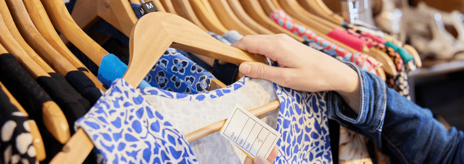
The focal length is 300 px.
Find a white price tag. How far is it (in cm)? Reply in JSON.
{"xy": [249, 133], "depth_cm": 47.9}
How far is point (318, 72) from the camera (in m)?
0.567
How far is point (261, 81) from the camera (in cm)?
56.9
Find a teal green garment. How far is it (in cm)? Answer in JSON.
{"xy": [400, 52], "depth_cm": 77.4}
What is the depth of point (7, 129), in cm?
33.4
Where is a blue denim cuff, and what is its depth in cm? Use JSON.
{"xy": [366, 105], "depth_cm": 59.6}
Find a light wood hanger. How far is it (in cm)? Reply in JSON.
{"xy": [177, 43], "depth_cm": 48.1}
